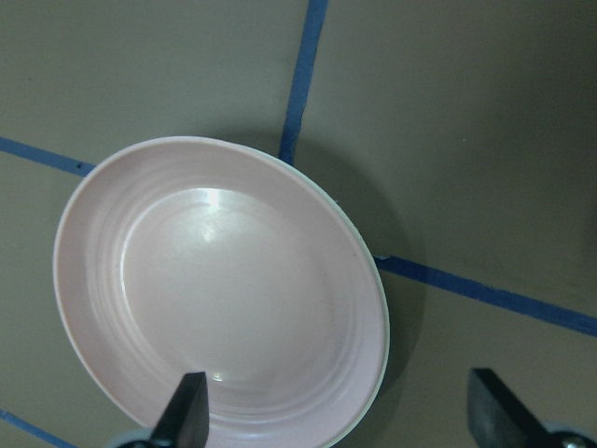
What planar move lines the claw up with the cream plate at (203,257), no forward motion, in centimeters? Answer in a sentence.
Move 7.4 centimetres to the left and 2.5 centimetres up.
Along the approach axis, how far is the cream plate at (203,257) ahead of the jaws, in centimeters? Tell me briefly.
Roughly 11.3 centimetres ahead of the tips.
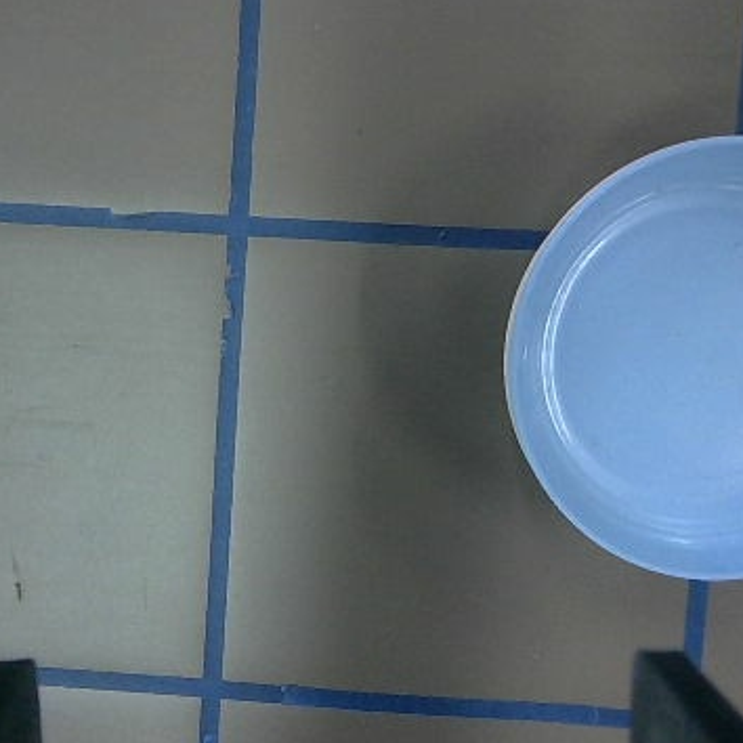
What planar move lines the claw up with the light blue plate at (712,347), no forward motion, in centimeters? Answer in a sentence.
Move 20.8 centimetres to the right and 1.3 centimetres up.
Along the approach axis, how far is the light blue plate at (712,347) ahead of the jaws, in centimeters? Tell me briefly.
Roughly 31.7 centimetres ahead of the tips.
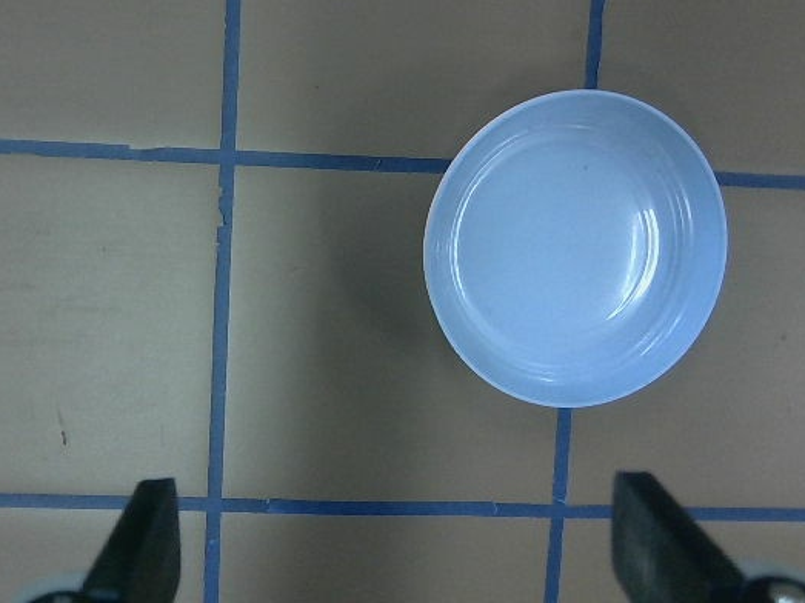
What planar move lines the claw up with the light blue plate at (574,245), no forward motion, in centimeters? Answer in a sentence.
Move 14.8 centimetres to the right and 1.4 centimetres up.
Along the approach axis, how far is the light blue plate at (574,245) ahead of the jaws, in centimeters? Tell me briefly.
Roughly 33.0 centimetres ahead of the tips.
